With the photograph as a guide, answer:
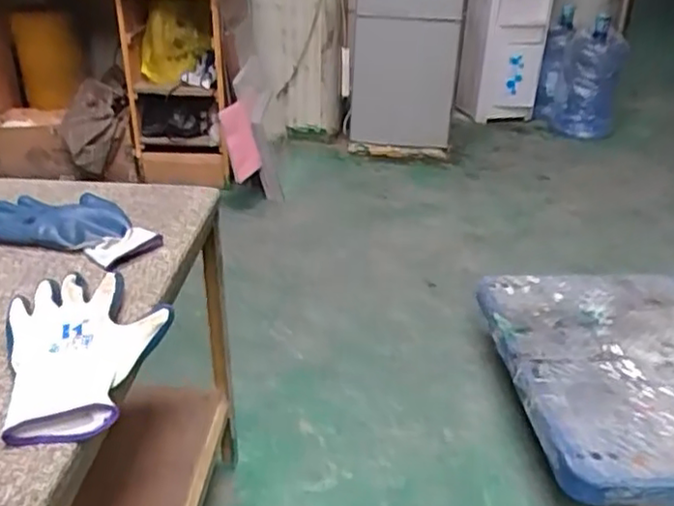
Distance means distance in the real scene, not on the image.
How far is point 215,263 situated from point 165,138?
1245 millimetres

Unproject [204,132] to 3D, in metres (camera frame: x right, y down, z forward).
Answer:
(-0.420, -0.383, 2.070)

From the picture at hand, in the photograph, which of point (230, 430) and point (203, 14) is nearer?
point (230, 430)

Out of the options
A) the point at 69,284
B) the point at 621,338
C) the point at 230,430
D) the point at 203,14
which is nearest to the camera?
the point at 69,284

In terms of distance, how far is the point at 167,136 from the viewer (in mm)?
2098

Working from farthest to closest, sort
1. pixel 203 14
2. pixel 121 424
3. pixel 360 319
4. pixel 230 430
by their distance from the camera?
1. pixel 203 14
2. pixel 360 319
3. pixel 230 430
4. pixel 121 424

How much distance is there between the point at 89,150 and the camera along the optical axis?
6.740 ft

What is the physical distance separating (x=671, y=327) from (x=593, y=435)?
1.309 feet

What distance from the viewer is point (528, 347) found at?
4.011 feet

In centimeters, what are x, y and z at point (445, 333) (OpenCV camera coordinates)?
(25.0, 18.5, 151.5)

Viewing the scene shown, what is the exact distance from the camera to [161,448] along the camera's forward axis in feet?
3.10

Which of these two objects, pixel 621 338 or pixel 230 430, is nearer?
pixel 230 430

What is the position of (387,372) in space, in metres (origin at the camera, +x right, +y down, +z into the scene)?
(0.101, 0.240, 1.324)

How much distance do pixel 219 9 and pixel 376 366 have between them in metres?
1.19

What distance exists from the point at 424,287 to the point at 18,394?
4.053ft

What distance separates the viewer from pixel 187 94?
6.681 ft

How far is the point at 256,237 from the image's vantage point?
1.72 m

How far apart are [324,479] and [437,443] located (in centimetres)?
23.4

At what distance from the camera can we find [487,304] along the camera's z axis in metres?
1.35

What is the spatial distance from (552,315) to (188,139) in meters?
1.30

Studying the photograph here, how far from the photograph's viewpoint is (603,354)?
3.946 feet

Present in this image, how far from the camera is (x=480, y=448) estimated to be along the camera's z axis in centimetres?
121.8

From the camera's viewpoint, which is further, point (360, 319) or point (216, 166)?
point (216, 166)
